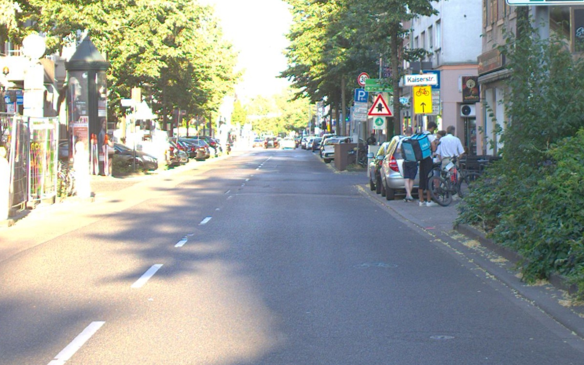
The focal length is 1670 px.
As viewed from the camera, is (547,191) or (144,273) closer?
(144,273)

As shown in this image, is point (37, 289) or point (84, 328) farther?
point (37, 289)

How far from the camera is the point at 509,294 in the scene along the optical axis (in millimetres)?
15997

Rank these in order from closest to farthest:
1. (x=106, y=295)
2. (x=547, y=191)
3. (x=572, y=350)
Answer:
1. (x=572, y=350)
2. (x=106, y=295)
3. (x=547, y=191)

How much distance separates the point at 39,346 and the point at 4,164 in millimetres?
22487

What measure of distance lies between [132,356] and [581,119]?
9.89m

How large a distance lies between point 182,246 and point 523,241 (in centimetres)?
472

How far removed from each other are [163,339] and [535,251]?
7.68m

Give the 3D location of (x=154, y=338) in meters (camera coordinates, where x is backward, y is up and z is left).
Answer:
(-12.35, -1.15, 1.01)

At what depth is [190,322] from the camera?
1345cm

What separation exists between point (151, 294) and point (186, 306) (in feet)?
3.27

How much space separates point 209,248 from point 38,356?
10.8 meters

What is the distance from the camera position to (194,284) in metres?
16.6

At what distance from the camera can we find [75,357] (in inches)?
441

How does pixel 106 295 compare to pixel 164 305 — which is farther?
pixel 106 295

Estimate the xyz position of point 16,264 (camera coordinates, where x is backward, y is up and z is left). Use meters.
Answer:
(-19.68, -0.96, 3.25)

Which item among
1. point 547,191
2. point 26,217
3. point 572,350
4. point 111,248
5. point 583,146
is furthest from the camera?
point 26,217

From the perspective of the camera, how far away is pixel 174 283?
1684 cm

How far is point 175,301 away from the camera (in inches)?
595

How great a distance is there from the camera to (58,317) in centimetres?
1388

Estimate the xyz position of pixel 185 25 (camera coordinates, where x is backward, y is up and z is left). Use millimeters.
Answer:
(-65215, 6110, 4196)

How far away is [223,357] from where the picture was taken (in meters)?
11.2

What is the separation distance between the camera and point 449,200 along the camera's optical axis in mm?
36311
